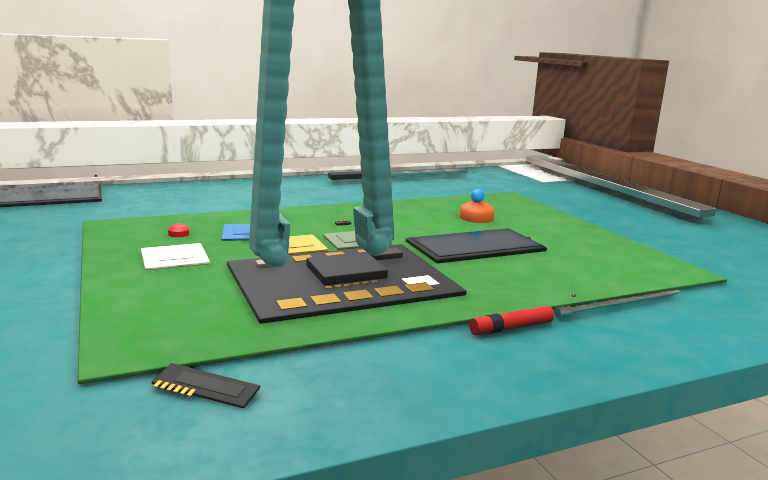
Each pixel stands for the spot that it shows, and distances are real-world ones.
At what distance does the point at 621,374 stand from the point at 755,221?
2.929ft

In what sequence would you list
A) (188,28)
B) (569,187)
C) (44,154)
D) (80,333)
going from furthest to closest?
(188,28), (569,187), (44,154), (80,333)

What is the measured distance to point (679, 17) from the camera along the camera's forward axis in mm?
2697

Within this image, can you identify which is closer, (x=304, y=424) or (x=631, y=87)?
(x=304, y=424)

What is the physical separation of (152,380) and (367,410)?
0.233 meters

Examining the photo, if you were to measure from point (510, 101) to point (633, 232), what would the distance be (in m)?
1.560

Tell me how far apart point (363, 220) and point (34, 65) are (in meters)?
1.272

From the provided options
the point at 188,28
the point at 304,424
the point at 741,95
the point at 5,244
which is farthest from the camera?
the point at 741,95

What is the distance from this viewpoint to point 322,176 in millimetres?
1654

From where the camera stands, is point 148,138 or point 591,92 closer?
point 148,138

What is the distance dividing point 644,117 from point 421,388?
4.508 feet

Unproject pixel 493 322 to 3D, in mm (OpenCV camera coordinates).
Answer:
(138, 104, 807)

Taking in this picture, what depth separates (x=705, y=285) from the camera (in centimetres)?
101.9

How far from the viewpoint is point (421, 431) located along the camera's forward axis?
611 mm

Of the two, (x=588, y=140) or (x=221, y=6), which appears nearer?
(x=588, y=140)

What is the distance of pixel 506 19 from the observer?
261.0cm

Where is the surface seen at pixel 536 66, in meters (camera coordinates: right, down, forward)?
(0.653, -0.743, 2.735)

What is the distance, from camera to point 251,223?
623 mm

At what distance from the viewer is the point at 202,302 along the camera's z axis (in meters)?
0.854

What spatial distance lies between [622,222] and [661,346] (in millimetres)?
596

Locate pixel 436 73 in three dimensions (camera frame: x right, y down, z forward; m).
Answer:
(0.210, -0.667, 2.558)

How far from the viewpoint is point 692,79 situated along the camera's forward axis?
2664 mm

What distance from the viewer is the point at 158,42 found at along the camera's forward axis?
64.13 inches
